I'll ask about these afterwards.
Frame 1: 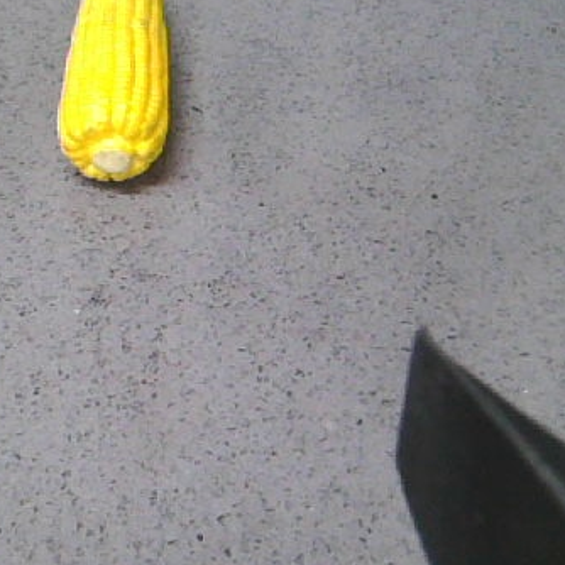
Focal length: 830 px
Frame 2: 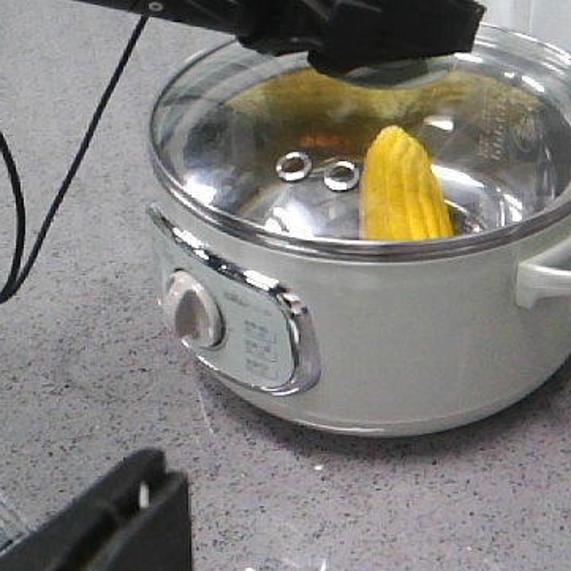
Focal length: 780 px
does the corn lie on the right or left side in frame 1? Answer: Left.
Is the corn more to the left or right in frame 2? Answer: Right.
